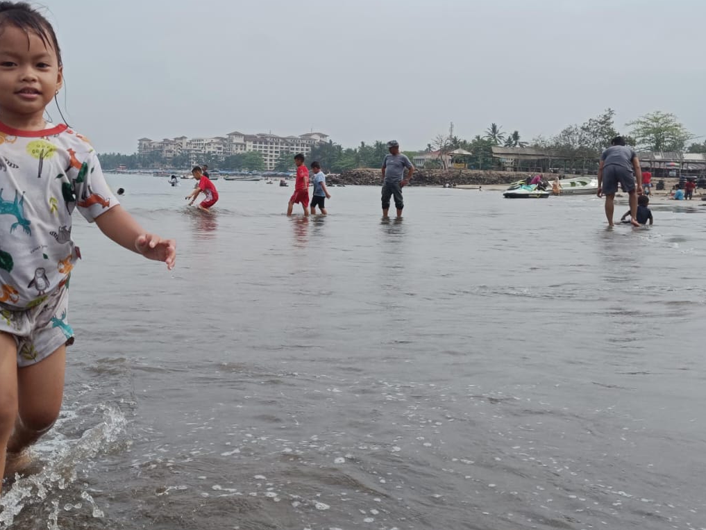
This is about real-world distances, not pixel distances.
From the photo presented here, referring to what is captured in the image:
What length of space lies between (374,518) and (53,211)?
4.53 feet

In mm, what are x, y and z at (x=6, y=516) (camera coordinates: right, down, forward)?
(-998, 723, 2374)

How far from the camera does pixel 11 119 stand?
2653 millimetres

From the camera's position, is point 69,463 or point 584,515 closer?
point 584,515

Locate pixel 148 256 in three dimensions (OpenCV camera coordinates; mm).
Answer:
(-679, -28, 2731)

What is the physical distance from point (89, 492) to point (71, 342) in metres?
0.51

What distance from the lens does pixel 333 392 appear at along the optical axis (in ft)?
12.2

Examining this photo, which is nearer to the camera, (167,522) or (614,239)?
(167,522)

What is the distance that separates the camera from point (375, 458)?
9.41 feet

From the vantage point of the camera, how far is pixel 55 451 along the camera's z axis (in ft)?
9.81

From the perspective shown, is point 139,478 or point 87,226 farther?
point 87,226

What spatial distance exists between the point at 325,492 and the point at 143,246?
3.21 feet

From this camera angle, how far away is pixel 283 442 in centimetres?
303

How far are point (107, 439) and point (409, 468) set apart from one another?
113 cm

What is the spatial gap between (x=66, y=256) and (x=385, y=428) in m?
1.34

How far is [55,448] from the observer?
3.03 meters

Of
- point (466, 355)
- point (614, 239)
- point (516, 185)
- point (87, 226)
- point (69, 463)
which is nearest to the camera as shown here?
point (69, 463)

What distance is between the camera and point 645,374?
13.3 feet

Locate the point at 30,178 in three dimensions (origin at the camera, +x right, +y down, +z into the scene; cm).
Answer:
(-102, -27, 259)

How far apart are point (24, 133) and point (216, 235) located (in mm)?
11475

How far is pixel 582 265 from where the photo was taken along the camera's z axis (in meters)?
9.04

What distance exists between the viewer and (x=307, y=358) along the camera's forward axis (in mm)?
4370

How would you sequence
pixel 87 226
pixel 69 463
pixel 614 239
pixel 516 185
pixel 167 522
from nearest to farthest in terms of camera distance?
pixel 167 522 < pixel 69 463 < pixel 614 239 < pixel 87 226 < pixel 516 185
